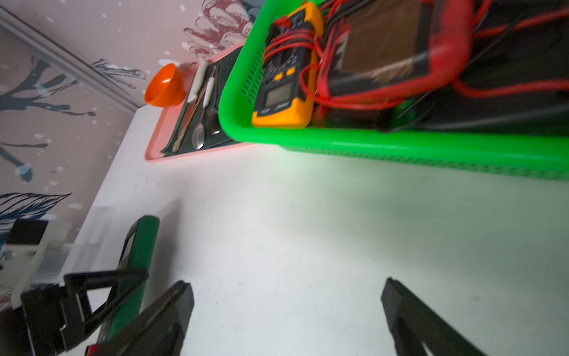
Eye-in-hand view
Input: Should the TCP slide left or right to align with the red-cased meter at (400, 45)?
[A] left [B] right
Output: [B]
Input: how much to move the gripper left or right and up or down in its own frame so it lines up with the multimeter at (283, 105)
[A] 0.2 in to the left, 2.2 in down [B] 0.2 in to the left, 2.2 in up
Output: [B]
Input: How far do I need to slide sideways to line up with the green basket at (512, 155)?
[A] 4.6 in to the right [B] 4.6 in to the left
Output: [A]
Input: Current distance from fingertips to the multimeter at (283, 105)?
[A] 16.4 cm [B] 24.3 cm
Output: [A]
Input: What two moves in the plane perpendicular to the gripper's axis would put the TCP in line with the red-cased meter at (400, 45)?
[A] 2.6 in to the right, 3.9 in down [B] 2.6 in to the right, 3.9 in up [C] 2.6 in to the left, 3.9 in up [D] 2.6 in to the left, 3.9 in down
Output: [B]
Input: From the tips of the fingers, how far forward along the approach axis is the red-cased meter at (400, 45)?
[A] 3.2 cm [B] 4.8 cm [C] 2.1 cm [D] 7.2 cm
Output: [D]
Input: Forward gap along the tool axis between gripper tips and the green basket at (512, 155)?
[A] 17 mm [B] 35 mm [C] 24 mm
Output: [B]
